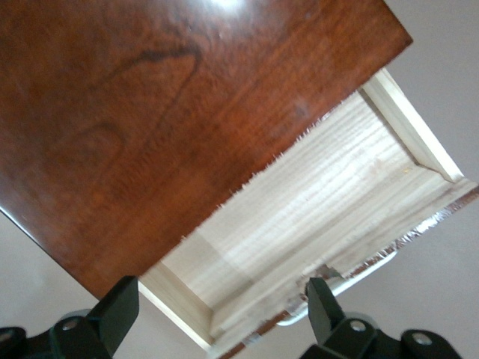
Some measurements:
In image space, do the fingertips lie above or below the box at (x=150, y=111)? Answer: Below.
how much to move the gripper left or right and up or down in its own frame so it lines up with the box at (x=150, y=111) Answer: Left by 2.4 in and up by 4.4 in.
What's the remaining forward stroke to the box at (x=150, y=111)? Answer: Around 2.9 in.
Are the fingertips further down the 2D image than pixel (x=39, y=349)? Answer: No.
